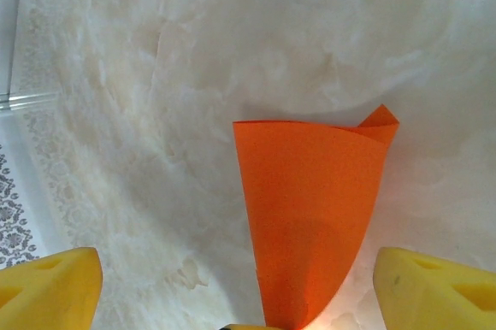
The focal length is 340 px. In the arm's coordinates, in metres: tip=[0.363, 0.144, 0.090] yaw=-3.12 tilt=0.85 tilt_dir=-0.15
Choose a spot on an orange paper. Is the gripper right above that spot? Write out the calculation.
Orange paper: pixel (310, 174)
Where the gripper would land: (371, 182)
Gap right in the picture ≈ -0.028 m
Gap up in the picture ≈ -0.005 m (measured in the arm's xy plane; from this camera angle, the point appears above the landing spot)
Picture right, in the arm's axes = (cos(yaw), sin(yaw)) = (cos(-3.12), sin(-3.12)) = (-1.000, -0.022)
Picture up, in the arm's axes = (-sin(yaw), cos(yaw)) = (0.022, -1.000)
Move = gap right × picture right + gap up × picture up = -0.028 × (-1.000, -0.022) + (-0.005) × (0.022, -1.000) = (0.028, 0.006) m
Goal = tip + move = (0.363, 0.144) + (0.028, 0.006) = (0.391, 0.150) m
Distance to move = √(0.028² + 0.006²) = 0.029 m
Lined up (within 0.02 m)? 0.029 ≥ 0.02, so no
